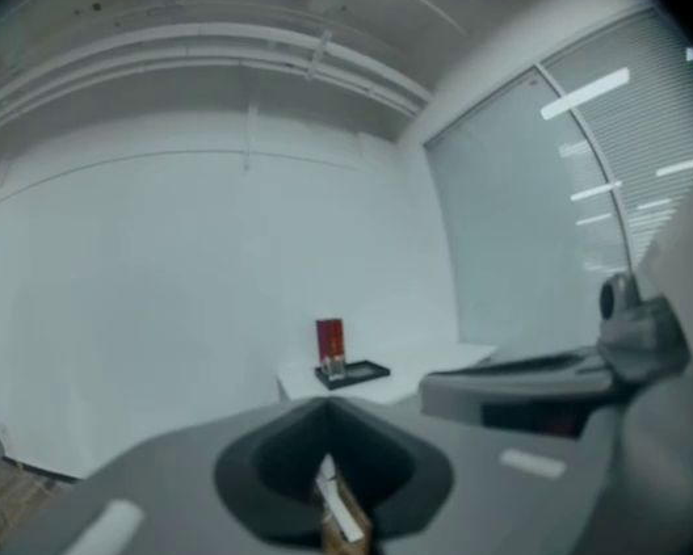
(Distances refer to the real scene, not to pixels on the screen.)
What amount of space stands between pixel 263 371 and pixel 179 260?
0.741 metres

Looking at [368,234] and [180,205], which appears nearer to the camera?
[180,205]

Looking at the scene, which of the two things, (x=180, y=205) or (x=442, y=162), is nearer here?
(x=180, y=205)

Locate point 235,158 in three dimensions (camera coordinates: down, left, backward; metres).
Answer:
(-0.768, 0.667, -1.040)

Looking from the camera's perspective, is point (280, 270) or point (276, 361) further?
point (280, 270)

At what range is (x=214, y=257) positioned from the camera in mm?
903

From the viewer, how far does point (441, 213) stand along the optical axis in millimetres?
1416

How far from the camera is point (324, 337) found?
0.982 m

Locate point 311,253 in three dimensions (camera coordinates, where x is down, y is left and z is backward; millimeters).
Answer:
(-143, 206, -1170)

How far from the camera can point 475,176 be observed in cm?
116.1

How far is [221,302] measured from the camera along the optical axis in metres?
0.883

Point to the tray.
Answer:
[355,373]

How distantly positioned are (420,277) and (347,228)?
72.3 cm

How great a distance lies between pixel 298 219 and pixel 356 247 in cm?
41.8

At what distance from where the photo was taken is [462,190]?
1.260 metres

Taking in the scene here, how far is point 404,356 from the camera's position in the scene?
43.06 inches

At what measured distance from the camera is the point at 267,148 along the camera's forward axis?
115.2cm

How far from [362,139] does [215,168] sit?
1230 millimetres
